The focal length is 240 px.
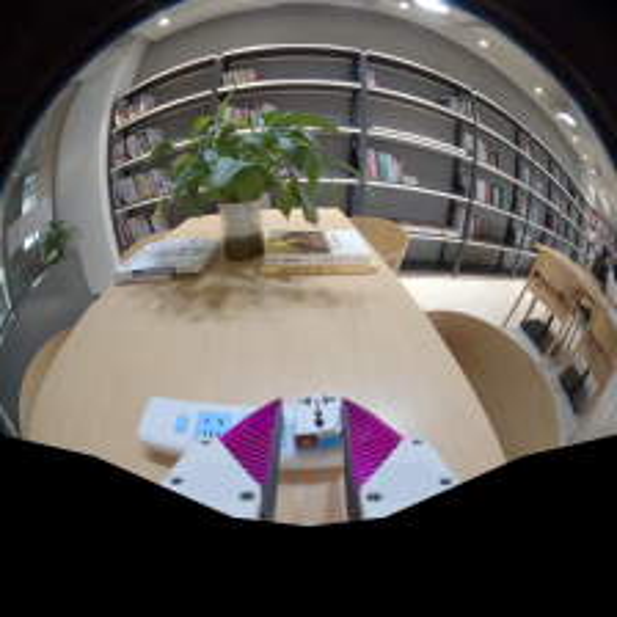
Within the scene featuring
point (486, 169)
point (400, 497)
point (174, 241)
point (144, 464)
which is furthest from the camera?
point (486, 169)

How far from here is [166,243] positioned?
556 millimetres

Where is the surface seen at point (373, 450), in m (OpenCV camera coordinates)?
(0.030, 0.066, 0.094)

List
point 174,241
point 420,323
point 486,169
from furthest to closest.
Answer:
point 486,169 > point 174,241 > point 420,323

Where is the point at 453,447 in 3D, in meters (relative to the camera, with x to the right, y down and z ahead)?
(0.143, 0.139, 0.175)

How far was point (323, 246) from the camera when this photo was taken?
0.474 meters

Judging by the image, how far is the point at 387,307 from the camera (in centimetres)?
37.2

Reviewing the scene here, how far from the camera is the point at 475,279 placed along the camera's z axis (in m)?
2.068

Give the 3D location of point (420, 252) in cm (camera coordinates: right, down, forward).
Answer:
(112.9, -56.7, 222.7)

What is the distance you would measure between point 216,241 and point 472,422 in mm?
625

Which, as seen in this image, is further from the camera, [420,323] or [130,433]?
[420,323]

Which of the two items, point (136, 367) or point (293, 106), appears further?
point (293, 106)

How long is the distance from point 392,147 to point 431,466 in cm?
223.0

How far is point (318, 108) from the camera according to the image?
4.748 ft

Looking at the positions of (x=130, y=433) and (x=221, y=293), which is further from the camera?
(x=221, y=293)

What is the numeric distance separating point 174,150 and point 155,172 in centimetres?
28.1

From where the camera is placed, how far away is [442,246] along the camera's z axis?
219.3cm

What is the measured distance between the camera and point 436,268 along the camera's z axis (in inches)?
83.52

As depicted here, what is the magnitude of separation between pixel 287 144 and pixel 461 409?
1.372ft

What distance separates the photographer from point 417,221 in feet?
6.442

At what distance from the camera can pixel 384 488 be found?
6.6 cm

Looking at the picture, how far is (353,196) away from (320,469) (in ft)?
6.616

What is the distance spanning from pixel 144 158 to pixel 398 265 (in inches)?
80.30
